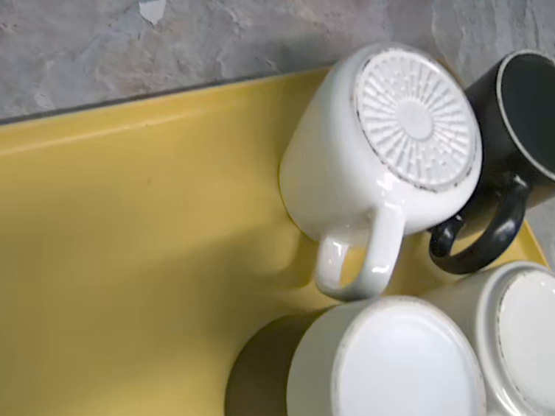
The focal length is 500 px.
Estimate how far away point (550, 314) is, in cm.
25.1
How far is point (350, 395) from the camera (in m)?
0.171
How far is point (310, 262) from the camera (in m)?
0.296
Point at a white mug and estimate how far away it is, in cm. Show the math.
Location: (380, 167)
Opposite edges: (306, 108), (431, 225)
Span in the image = √((431 − 306)² + (225 − 108)²) = 171 px
Real span ≈ 8.1 cm
Distance from the camera = focal length × real span ÷ span in the image = 500 × 8.1 ÷ 171 = 23.7 cm
